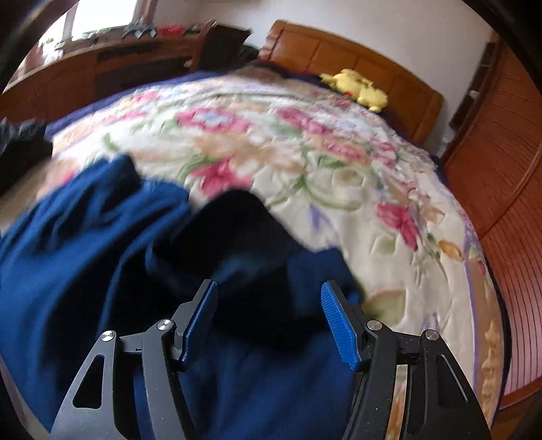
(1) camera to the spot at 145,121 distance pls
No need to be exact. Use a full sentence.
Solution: From where the picture was taken, the spot at 145,121 is about 42 centimetres away.
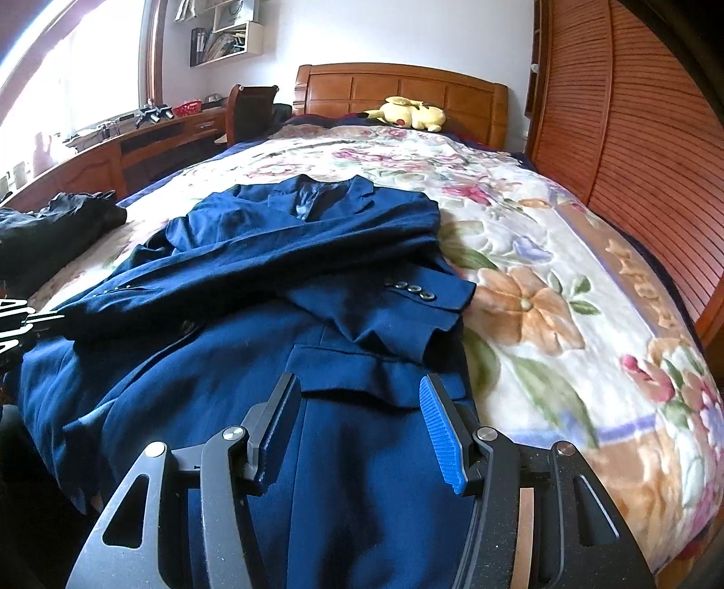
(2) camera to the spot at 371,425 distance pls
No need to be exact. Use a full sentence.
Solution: From where the picture was taken, the spot at 371,425 is about 16 centimetres away.
